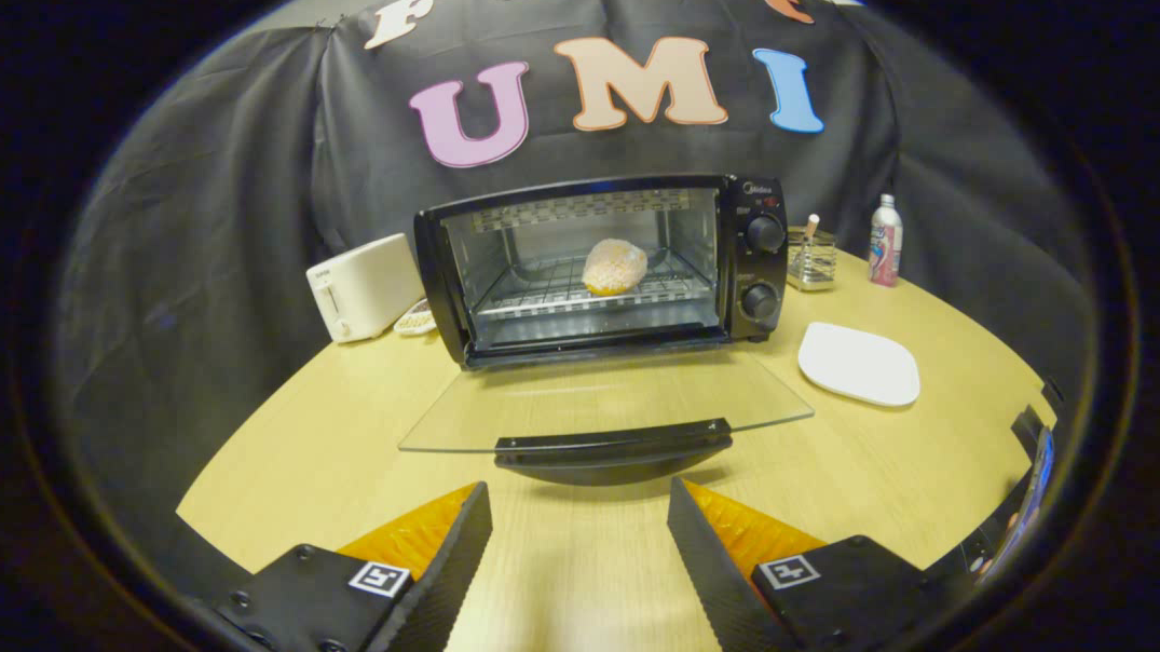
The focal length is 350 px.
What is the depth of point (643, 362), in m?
0.360
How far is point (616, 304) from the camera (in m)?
0.407
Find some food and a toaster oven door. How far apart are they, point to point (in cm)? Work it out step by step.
Food: pixel (615, 266), depth: about 31.6 cm
Toaster oven door: pixel (608, 406), depth: about 30.2 cm
Difference in the image plane: about 14.5 cm
Depth difference = 31.6 - 30.2 = 1.4 cm
Straight-line distance = sqrt(difference in the image plane^2 + depth difference^2) = sqrt(14.5^2 + 1.4^2) = 14.6 cm
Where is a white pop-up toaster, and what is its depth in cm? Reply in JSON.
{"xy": [362, 285], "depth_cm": 47.9}
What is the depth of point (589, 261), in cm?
32.7
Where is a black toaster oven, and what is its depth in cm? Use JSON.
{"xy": [747, 266], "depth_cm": 29.1}
